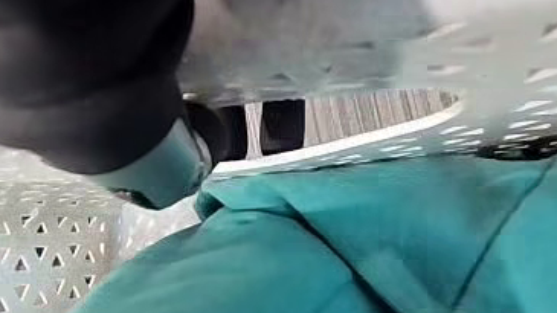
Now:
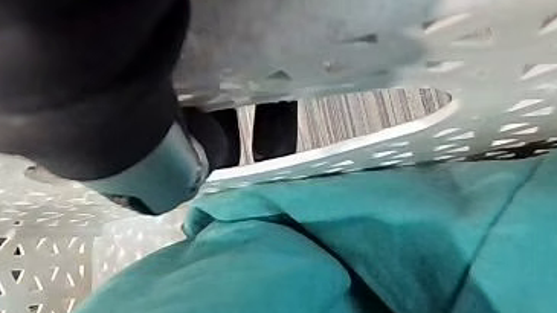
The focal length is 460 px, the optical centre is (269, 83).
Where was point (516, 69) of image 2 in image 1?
moved
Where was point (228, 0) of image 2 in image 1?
moved
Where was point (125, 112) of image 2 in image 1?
on the gripper
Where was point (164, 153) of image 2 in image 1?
on the gripper
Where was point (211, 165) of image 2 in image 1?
on the gripper
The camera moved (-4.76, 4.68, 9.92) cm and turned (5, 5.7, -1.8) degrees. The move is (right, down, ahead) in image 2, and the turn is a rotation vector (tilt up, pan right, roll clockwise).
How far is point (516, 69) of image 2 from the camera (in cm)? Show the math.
Match in image 1: it moved, so can't triangulate
Depth ≈ 8.9 cm
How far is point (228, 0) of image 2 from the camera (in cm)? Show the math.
Match in image 1: it moved, so can't triangulate
Depth ≈ 7.6 cm
